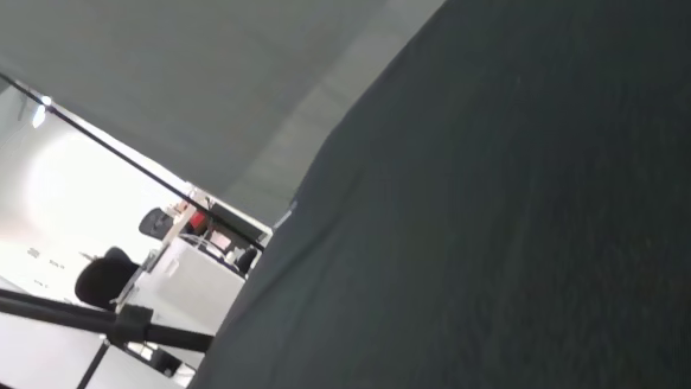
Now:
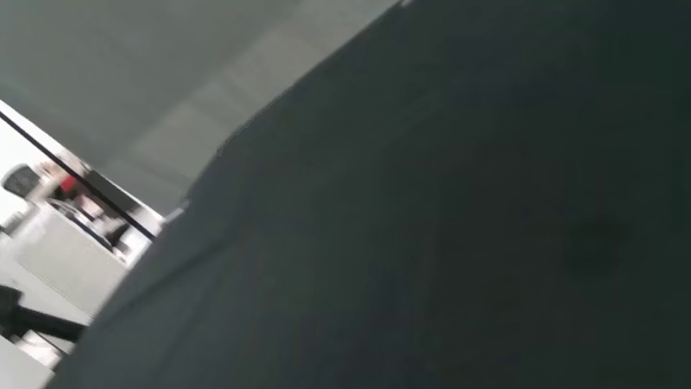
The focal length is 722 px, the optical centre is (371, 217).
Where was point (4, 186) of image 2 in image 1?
[141, 231]
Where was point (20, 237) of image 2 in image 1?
[157, 272]
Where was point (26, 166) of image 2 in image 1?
[159, 209]
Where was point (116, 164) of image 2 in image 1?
[235, 191]
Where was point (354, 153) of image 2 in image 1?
[448, 112]
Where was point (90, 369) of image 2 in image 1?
[219, 371]
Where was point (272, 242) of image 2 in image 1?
[374, 216]
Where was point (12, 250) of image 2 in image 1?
[151, 285]
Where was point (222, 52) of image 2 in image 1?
[317, 66]
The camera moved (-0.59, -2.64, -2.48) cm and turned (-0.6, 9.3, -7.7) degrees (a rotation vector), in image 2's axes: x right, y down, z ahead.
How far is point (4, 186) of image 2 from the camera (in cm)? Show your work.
In image 1: (141, 231)
Lens distortion: small
Without the rotation = (141, 231) rotated by (0.6, -9.3, 7.7) degrees = (5, 183)
Disparity in y = 183 - 186 = -3 px, too small to triangulate
Depth by eye ~ 579.2 cm
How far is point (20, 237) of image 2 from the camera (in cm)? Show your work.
In image 1: (157, 272)
Lens distortion: small
Without the rotation = (157, 272) rotated by (0.6, -9.3, 7.7) degrees = (17, 228)
Disparity in y = 228 - 237 = -9 px, too small to triangulate
Depth by eye ~ 238.3 cm
